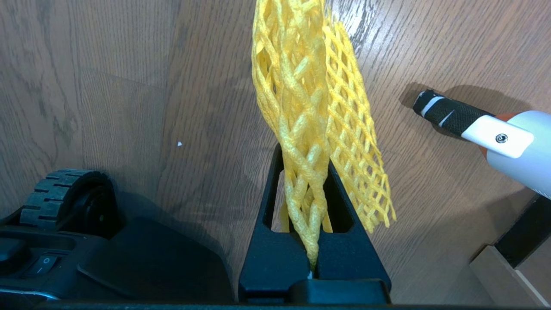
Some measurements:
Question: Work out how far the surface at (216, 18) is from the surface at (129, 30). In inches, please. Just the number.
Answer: 4.8

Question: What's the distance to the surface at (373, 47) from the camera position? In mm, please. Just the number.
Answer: 368

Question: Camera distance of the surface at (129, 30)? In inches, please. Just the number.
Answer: 14.7

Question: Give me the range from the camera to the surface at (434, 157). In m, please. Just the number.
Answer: 0.436

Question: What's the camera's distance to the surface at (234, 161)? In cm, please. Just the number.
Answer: 45.8

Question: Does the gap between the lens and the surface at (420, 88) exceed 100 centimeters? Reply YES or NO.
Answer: NO.

